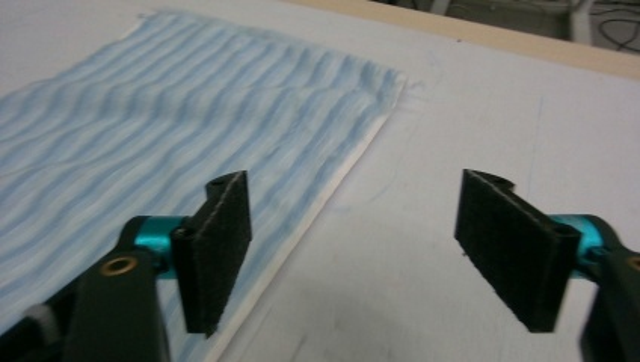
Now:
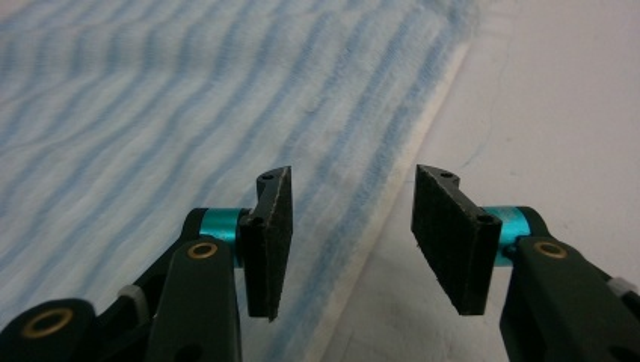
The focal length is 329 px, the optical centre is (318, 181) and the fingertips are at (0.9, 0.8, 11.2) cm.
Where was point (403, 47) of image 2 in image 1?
[339, 116]
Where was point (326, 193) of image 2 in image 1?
[268, 212]
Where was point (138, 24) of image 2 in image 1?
[153, 85]
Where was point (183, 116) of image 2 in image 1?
[176, 152]
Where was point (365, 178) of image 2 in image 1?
[296, 204]
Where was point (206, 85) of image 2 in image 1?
[196, 131]
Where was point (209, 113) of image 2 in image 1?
[195, 152]
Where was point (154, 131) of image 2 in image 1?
[154, 161]
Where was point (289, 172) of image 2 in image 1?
[242, 179]
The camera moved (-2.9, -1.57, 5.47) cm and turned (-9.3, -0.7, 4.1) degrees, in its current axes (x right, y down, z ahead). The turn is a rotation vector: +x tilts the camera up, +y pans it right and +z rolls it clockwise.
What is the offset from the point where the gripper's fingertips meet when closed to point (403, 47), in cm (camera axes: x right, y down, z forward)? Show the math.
Match in image 1: (339, 116)
Lens distortion: small
Without the rotation = (339, 116) rotated by (9.3, 0.7, -4.1) degrees = (337, 57)
Disparity in x = 337 - 403 = -66 px
Pixels from centre = 337 - 318 = 19 px
Depth = (focal length * move right - pixels from centre * move ahead) / disparity = (329 * (-2.9) - 19 * 5.47) / (-66) = (-954.1 - 103.93) / (-66) = -1058.03 / (-66) = 16.0 cm
Right of the camera = (x - centre x) * depth / focal length = (403 - 318) * 16.0 / 329 = 4.1 cm
Down from the camera = (y - centre y) * depth / focal length = (47 - 181) * 16.0 / 329 = -6.5 cm
Offset = (right, down, depth) - fingertips = (4.1, -6.5, 16.0) - (0.9, 0.8, 11.2) = (3.2, -7.3, 4.8) cm
Between the fingers? no
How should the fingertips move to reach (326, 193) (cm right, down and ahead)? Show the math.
Match in image 1: (268, 212)
Lens distortion: small
Without the rotation = (268, 212) rotated by (9.3, 0.7, -4.1) degrees = (273, 162)
Disparity in x = 273 - 326 = -53 px
Pixels from centre = 273 - 318 = -45 px
Depth = (focal length * move right - pixels from centre * move ahead) / disparity = (329 * (-2.9) - (-45) * 5.47) / (-53) = (-954.1 - (-246.15)) / (-53) = -707.95 / (-53) = 13.4 cm
Right of the camera = (x - centre x) * depth / focal length = (326 - 318) * 13.4 / 329 = 0.3 cm
Down from the camera = (y - centre y) * depth / focal length = (193 - 181) * 13.4 / 329 = 0.5 cm
Offset = (right, down, depth) - fingertips = (0.3, 0.5, 13.4) - (0.9, 0.8, 11.2) = (-0.6, -0.3, 2.2) cm
Between the fingers? no
